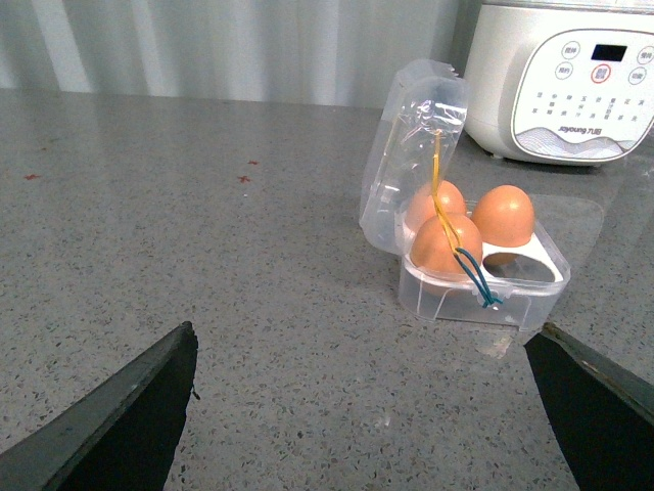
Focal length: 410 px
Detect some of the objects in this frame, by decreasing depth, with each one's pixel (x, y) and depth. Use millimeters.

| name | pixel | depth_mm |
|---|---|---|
| white kitchen appliance | [551, 82] | 422 |
| brown egg | [504, 216] | 266 |
| brown egg | [430, 251] | 234 |
| clear plastic egg carton | [425, 100] | 190 |

